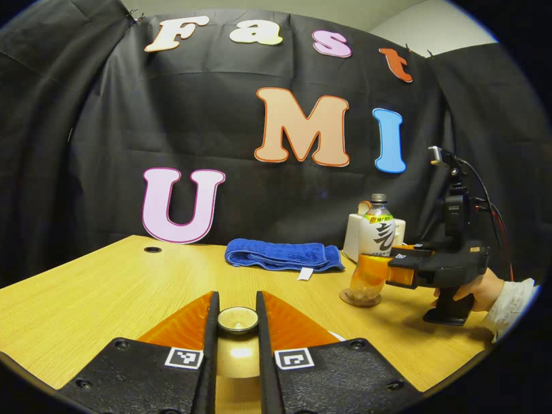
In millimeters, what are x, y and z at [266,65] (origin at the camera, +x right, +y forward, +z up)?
(-9, 684, 626)

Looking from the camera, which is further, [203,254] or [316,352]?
[203,254]

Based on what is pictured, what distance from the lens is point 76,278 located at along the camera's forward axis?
0.863 feet

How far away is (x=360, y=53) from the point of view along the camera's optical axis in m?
0.74

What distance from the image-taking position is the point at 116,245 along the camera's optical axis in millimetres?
526

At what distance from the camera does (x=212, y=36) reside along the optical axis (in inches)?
25.24

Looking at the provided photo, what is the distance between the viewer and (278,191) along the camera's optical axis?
2.526 ft

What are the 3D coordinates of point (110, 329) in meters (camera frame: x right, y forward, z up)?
(-0.208, 0.180, -0.193)

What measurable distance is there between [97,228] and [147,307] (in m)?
0.57

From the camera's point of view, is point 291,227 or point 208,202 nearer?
point 208,202

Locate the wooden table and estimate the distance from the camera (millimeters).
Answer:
(111, 296), 260 millimeters

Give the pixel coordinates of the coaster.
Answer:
(353, 302)

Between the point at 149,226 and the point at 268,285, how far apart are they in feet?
1.69

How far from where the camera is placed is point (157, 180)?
71.2 cm

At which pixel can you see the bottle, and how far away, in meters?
[377, 232], 0.326 meters

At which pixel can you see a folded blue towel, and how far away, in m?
(281, 256), 0.595 m

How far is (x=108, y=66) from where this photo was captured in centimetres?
53.7

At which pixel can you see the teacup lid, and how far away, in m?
(238, 320), 0.113 m

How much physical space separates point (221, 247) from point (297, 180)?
378 mm

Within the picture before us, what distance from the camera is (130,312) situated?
0.24m

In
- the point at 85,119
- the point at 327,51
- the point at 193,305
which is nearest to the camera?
the point at 193,305

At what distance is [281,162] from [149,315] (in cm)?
65.0
